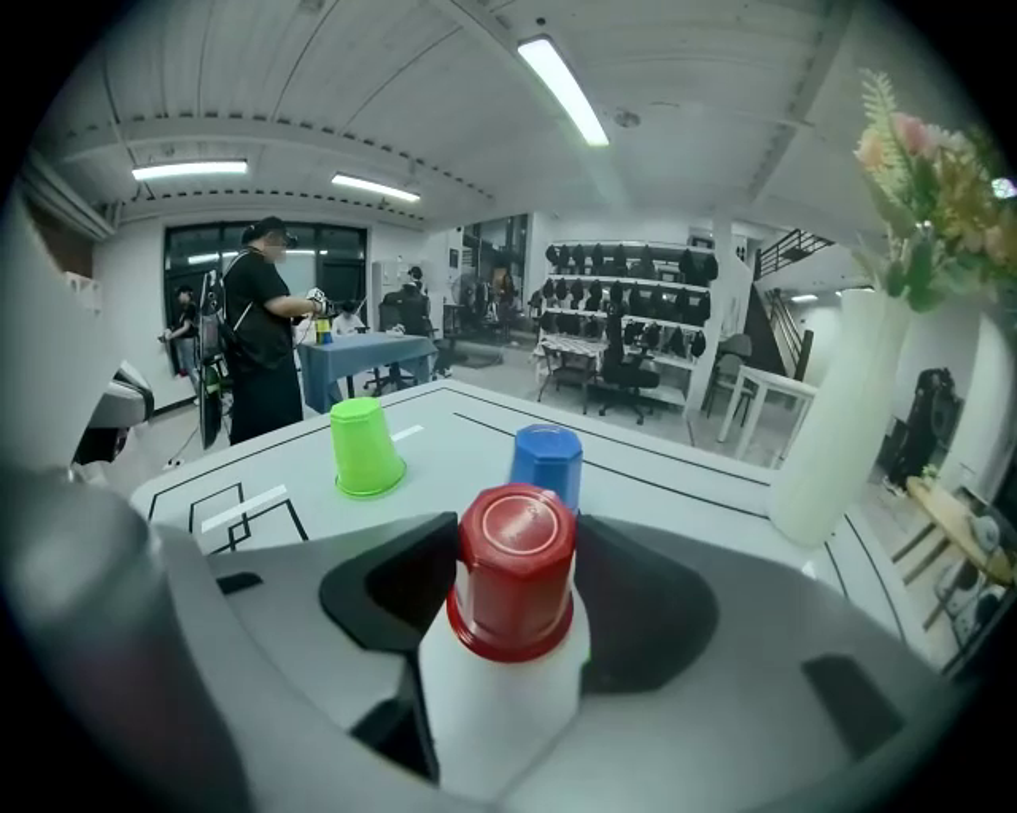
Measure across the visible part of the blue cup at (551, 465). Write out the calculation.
Actual size ≈ 4.5 cm
Edges: (513, 460), (580, 470)
Size in the image = √((580 - 513)² + (470 - 460)²) = 68 px
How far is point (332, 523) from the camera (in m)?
0.156
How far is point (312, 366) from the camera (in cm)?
118.2
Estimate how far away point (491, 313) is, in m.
4.602
